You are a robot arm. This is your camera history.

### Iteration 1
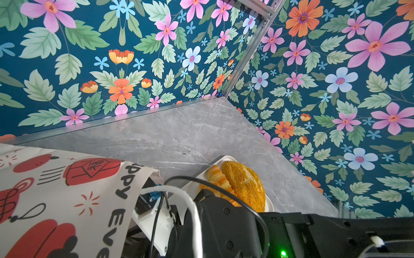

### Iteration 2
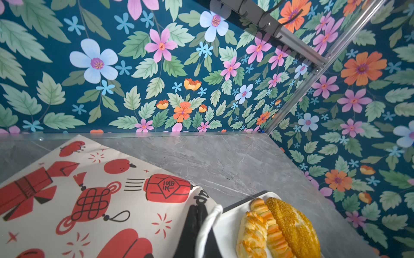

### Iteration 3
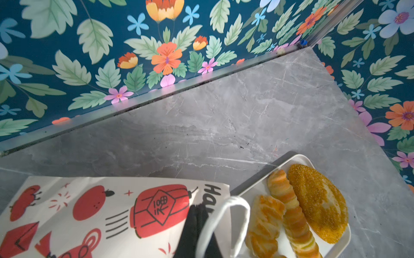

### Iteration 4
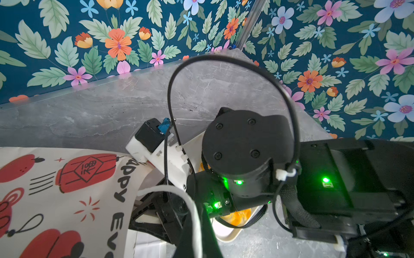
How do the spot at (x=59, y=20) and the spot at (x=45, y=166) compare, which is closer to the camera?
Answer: the spot at (x=45, y=166)
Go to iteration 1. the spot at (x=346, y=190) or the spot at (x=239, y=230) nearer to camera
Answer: the spot at (x=239, y=230)
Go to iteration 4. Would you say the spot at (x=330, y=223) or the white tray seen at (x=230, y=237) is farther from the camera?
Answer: the white tray seen at (x=230, y=237)
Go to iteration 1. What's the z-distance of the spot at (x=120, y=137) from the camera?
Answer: 0.424 m
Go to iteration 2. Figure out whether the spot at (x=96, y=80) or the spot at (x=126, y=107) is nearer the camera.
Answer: the spot at (x=96, y=80)
